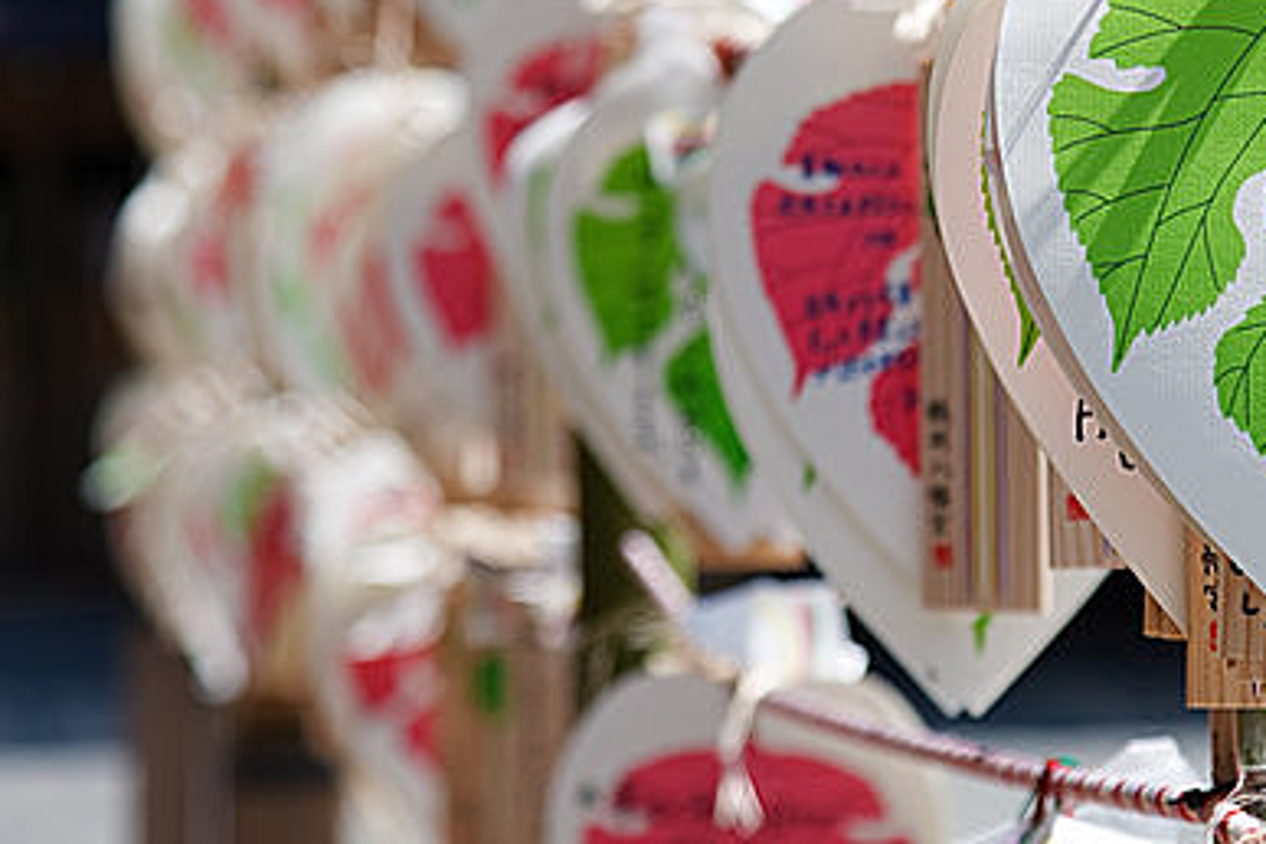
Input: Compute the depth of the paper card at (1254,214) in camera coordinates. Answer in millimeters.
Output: 707 millimeters from the camera.
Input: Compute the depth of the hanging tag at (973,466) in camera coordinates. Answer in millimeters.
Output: 833 millimeters from the camera.
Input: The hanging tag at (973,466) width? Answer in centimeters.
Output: 2.2 centimeters or so.
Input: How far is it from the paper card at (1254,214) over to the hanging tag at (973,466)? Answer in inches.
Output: I get 5.5 inches.
